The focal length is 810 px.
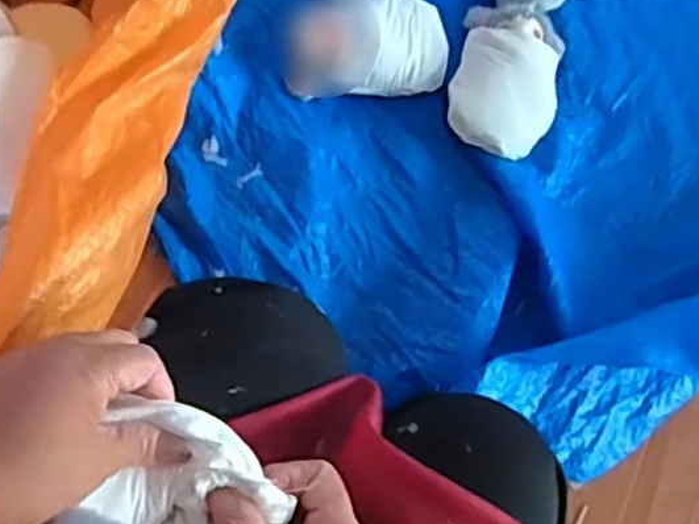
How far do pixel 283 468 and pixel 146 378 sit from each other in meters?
0.086

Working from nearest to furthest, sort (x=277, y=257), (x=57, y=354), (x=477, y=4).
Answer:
(x=57, y=354) < (x=277, y=257) < (x=477, y=4)

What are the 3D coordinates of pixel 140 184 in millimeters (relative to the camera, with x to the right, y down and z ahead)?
(-188, -69, 706)

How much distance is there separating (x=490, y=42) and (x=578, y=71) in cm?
12.6

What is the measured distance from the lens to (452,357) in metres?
0.805

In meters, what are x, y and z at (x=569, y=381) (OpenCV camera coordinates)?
(0.212, 0.117, 0.811)

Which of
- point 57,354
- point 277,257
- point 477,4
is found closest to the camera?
point 57,354

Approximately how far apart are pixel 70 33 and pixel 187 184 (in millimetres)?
208

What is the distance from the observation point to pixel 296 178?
0.885 meters

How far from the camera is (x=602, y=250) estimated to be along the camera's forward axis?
913 mm

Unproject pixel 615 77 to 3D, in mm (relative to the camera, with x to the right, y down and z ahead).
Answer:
(311, -219, 992)

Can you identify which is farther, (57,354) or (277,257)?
(277,257)

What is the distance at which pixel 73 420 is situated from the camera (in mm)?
344

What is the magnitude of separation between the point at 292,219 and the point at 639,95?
445 millimetres

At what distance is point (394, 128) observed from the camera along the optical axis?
36.56 inches

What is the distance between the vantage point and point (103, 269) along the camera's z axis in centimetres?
68.3

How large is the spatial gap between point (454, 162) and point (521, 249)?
0.416 feet

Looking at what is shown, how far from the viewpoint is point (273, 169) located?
88.9 centimetres

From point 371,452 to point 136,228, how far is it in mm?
357

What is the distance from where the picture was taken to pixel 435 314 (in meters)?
0.842

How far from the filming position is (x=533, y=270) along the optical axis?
0.862m

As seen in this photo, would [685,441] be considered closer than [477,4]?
Yes
